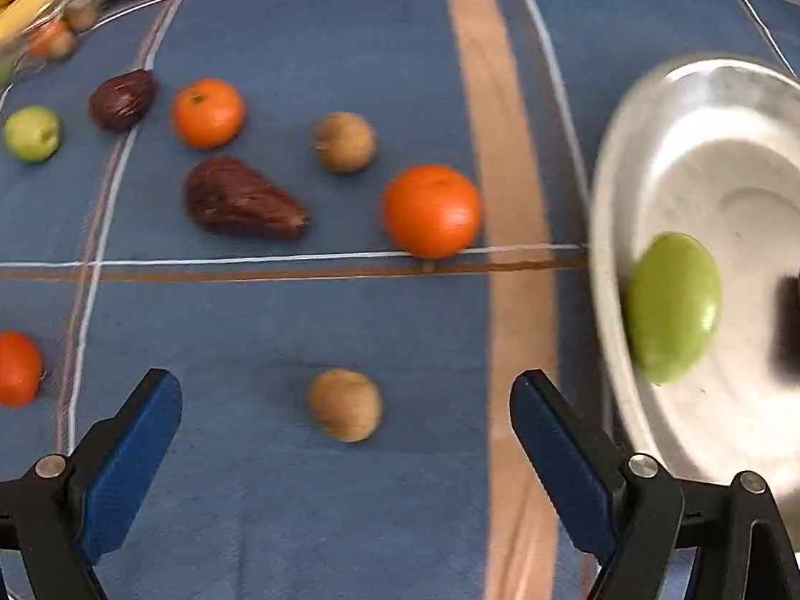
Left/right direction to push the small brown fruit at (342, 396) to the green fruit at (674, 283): right.
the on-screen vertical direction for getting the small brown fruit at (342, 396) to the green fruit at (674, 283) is up
